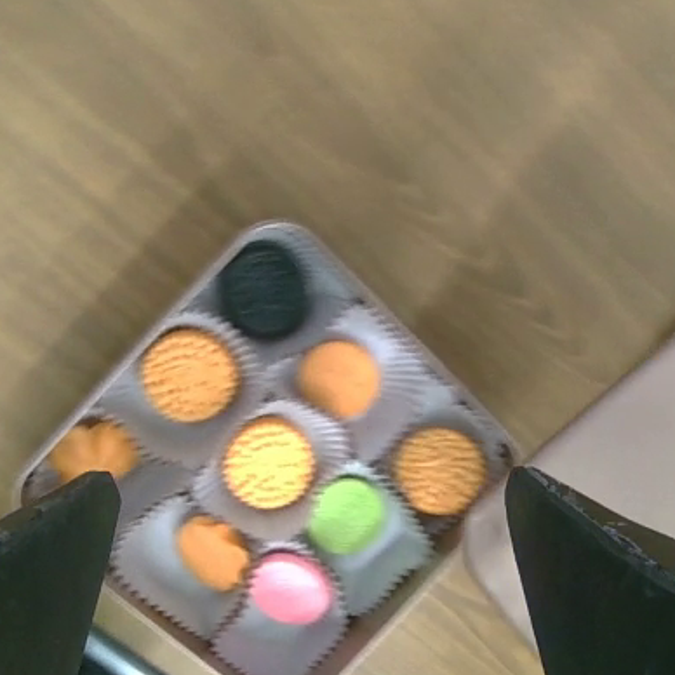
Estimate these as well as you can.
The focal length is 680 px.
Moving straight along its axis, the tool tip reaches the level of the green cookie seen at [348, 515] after 0.103 m.
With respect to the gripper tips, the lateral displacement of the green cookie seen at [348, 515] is 0.021 m to the right.
